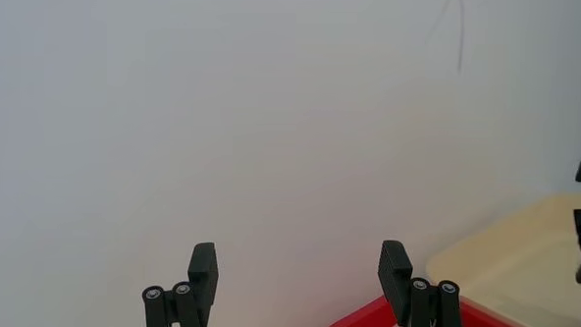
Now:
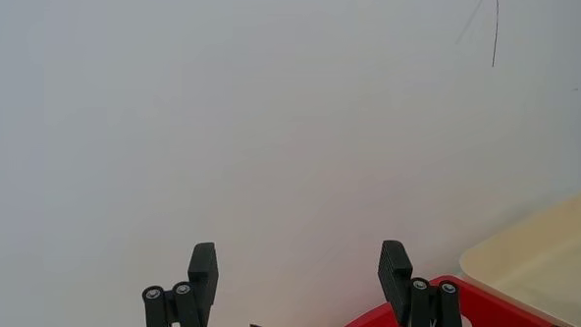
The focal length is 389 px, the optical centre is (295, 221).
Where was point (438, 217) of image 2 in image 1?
[406, 221]
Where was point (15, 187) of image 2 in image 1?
out of view
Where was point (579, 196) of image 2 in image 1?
[543, 200]
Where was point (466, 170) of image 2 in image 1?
[434, 173]
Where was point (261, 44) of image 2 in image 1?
[220, 39]
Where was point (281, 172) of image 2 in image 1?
[242, 175]
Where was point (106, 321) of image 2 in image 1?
out of view
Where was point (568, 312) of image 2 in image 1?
[534, 317]
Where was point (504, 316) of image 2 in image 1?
[472, 323]
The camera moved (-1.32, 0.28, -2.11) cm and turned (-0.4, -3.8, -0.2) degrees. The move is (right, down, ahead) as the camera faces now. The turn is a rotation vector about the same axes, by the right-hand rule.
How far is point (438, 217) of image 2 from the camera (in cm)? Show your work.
Match in image 1: (406, 221)
Lens distortion: small
Without the rotation = (406, 221) rotated by (0.4, 3.8, 0.2) degrees = (434, 219)
Parallax in x = 434 − 438 = -4 px, too small to triangulate
Depth ≈ 59.2 cm
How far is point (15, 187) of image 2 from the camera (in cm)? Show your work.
Match in image 1: out of view, so can't triangulate
Depth ≈ 34.5 cm
